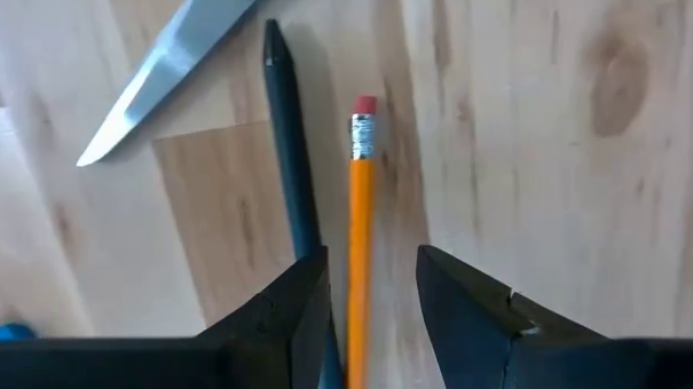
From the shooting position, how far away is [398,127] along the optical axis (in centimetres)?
12.1

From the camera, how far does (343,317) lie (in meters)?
0.136

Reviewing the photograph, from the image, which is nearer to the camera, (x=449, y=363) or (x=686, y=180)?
(x=449, y=363)

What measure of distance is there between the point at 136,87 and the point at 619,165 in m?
0.160

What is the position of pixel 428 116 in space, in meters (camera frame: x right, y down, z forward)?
(0.027, -0.025, 0.120)

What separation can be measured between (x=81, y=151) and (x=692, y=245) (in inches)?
8.64

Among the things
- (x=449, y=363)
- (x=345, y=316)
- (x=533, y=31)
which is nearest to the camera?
(x=449, y=363)

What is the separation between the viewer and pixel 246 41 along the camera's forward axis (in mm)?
116

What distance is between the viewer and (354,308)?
0.421 feet

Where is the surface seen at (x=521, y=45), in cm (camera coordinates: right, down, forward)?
(5.4, -4.6, 11.5)

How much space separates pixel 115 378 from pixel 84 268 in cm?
12.6

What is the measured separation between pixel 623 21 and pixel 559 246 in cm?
7.5

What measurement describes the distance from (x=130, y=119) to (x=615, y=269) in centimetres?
17.8

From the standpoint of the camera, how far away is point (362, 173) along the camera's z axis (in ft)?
0.389

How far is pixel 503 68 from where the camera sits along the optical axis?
0.382ft

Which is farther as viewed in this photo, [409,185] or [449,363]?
[409,185]

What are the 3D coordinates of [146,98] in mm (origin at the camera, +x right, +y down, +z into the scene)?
(-63, -30, 117)

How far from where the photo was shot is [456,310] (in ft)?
0.257

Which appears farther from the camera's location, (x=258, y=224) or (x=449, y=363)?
(x=258, y=224)

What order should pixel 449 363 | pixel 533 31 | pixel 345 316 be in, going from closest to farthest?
1. pixel 449 363
2. pixel 533 31
3. pixel 345 316

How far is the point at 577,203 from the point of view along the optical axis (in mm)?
128

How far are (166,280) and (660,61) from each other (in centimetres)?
18.3

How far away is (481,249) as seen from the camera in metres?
0.132
